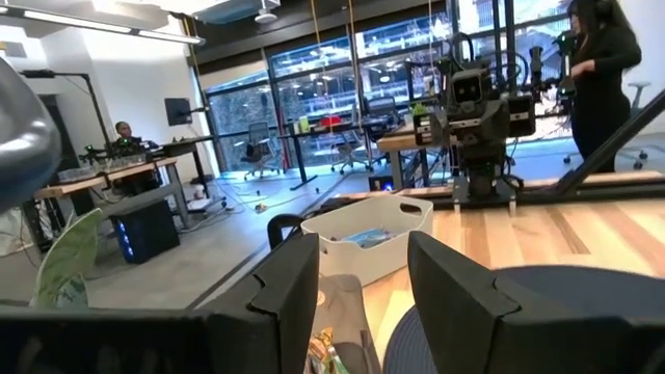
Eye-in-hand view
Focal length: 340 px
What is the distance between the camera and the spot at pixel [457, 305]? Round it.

Approximately 0.07 m

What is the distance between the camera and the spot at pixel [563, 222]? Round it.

Approximately 0.58 m

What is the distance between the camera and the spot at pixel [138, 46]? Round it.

Approximately 4.34 m

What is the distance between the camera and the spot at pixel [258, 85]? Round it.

Approximately 5.09 m

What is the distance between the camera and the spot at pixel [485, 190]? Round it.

Approximately 0.71 m

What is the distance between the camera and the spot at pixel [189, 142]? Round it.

Approximately 3.91 m

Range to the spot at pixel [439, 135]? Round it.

Approximately 0.56 m

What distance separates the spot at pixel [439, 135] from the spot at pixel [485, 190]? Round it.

Approximately 0.23 m

